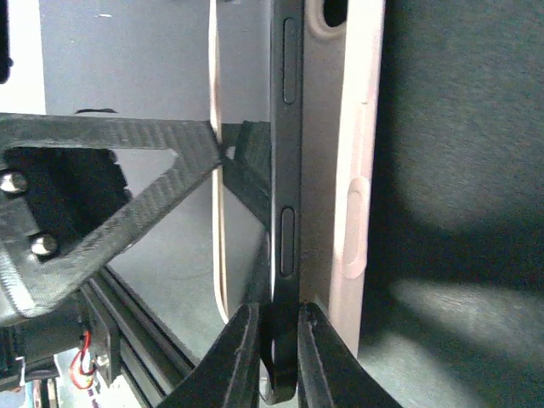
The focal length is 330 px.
Operator: What is the fingertip distance to the phone at (365, 14), in metres?
Robot: 0.083 m.
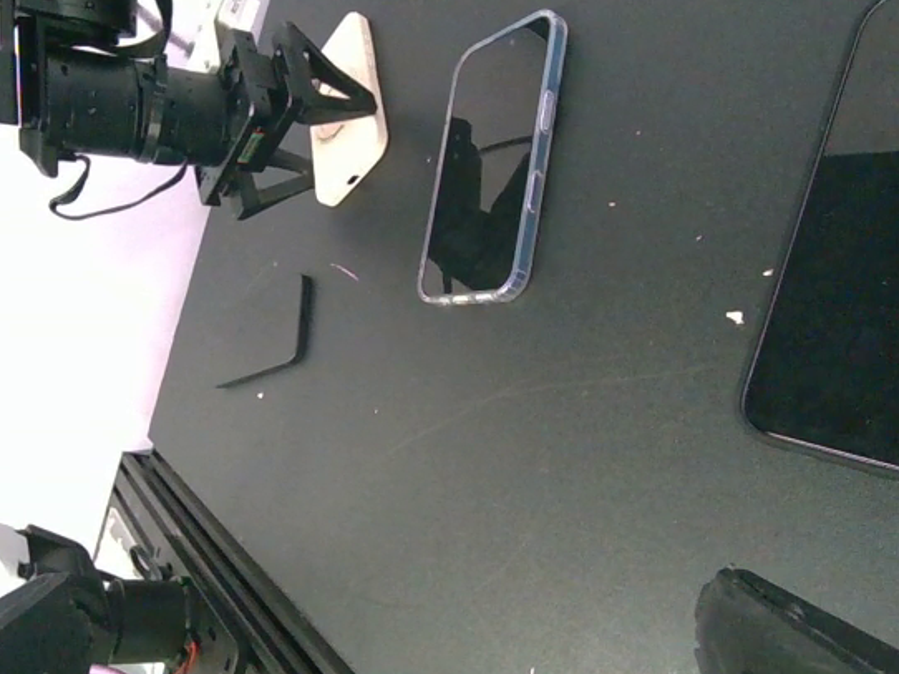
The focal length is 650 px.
Operator: What is the fingertip distance to the phone at (478, 248), in metres?
Robot: 0.266 m.
